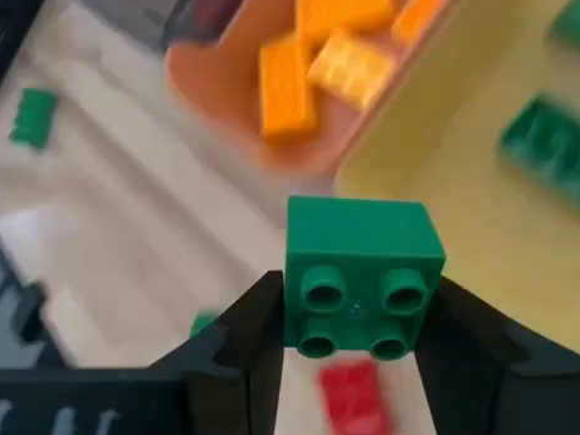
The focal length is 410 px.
distance the spot at 419,293 to the small green block seen at 362,279: 1.2 centimetres.
lens-to-spot at 419,293 distance: 8.2 centimetres.
nearest pick (the small green block seen at 362,279, the spot at 61,87): The small green block seen at 362,279.
the spot at 118,190 depth: 37.4 centimetres.
extra camera distance the spot at 122,138 compared to the spot at 292,58: 11.2 centimetres.
lens-to-spot at 381,355 distance: 9.3 centimetres.
depth reading for the spot at 420,213: 9.0 centimetres.
